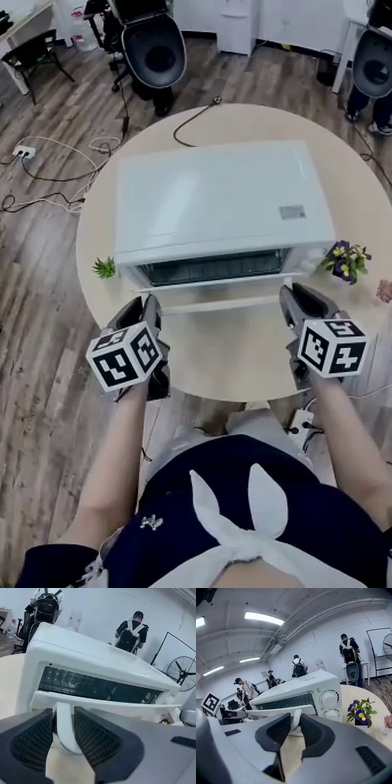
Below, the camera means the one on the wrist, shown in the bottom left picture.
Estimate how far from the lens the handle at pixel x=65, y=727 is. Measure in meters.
About 0.11 m.
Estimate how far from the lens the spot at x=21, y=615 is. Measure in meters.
About 1.99 m.
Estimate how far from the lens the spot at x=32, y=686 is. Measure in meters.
About 0.14 m.
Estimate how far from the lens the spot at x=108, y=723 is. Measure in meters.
About 0.09 m.
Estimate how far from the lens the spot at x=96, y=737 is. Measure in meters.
About 0.09 m.
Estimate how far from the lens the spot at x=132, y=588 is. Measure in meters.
About 2.09 m.
